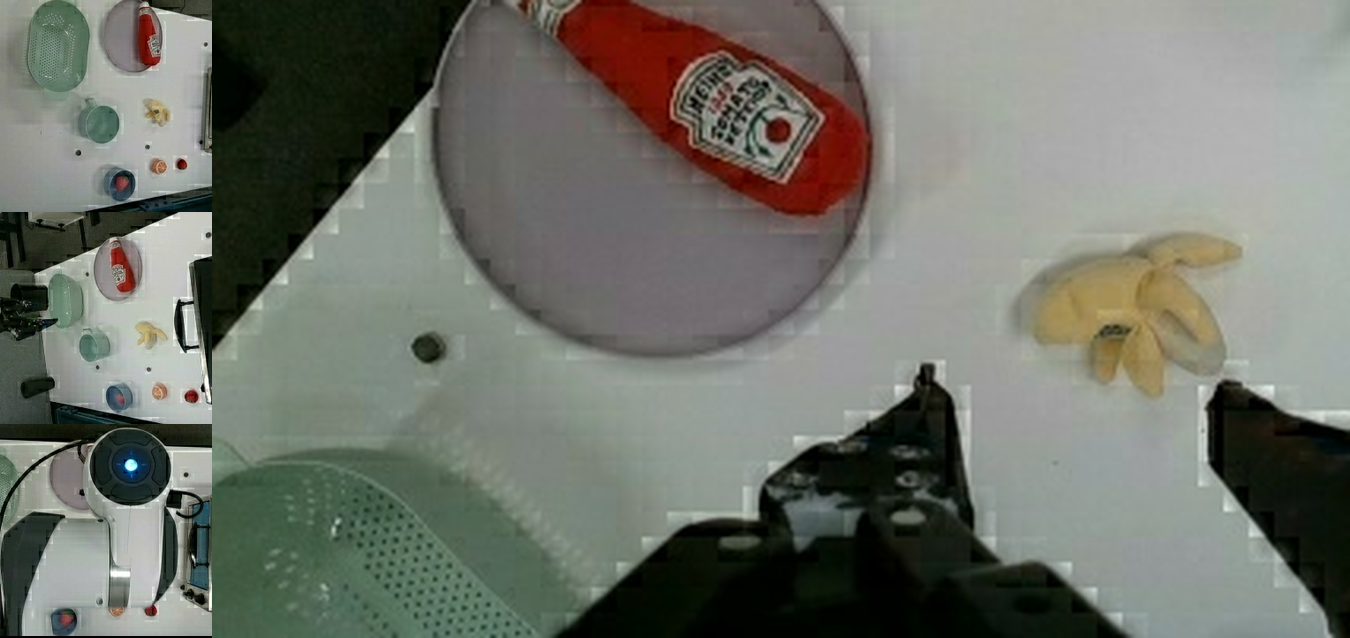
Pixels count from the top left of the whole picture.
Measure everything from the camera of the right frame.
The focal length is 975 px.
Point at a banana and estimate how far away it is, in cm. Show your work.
Location: (1126, 308)
Edge pixels: (1048, 297), (1217, 322)
Size in the image = √((1217 − 1048)² + (322 − 297)²) = 171 px
Actual size ≈ 9.6 cm
Distance from the camera = focal length × actual size / size in the image = 975 × 9.6 / 171 = 54.7 cm
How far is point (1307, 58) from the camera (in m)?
0.581
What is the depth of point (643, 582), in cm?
9.7
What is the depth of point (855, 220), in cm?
56.4
